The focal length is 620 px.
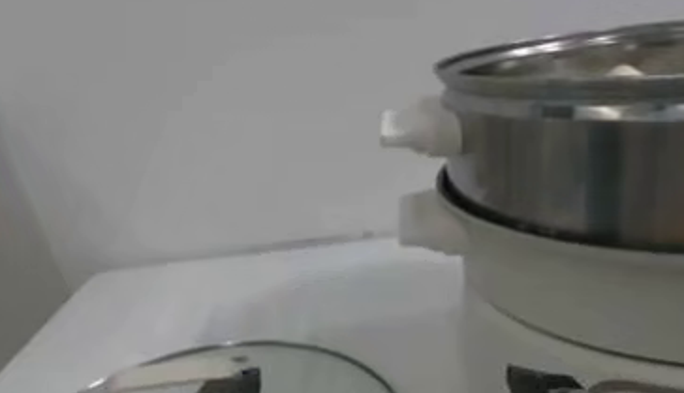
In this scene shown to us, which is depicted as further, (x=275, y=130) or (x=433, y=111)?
(x=275, y=130)

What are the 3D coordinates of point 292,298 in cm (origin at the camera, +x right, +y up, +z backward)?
(-4.9, -10.0, -60.7)

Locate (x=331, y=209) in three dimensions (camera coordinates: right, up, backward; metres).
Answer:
(-0.012, -0.016, -0.735)

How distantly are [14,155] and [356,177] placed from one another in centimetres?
39.9

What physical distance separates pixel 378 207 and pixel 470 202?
38.5cm

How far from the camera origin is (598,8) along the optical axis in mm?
661

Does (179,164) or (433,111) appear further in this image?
(179,164)

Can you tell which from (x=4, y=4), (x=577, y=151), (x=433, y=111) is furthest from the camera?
(x=4, y=4)

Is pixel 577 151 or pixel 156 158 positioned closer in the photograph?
pixel 577 151

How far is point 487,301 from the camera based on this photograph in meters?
0.36

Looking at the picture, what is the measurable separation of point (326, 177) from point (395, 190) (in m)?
0.08

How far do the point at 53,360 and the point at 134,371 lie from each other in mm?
219

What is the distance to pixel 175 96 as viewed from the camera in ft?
2.30

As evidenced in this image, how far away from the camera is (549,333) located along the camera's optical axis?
318 mm

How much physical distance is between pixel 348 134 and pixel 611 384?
46.3cm

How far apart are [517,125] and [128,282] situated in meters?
0.54

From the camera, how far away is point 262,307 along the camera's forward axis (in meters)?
0.60

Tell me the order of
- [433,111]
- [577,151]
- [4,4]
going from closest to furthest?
[577,151], [433,111], [4,4]

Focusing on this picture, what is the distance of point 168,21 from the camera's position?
0.68 metres

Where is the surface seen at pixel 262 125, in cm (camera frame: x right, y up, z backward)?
(-9.0, 8.0, -70.8)

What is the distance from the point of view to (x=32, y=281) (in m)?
0.77

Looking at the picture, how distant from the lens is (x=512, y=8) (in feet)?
2.18

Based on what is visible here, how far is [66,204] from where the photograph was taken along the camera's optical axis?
73.9 cm
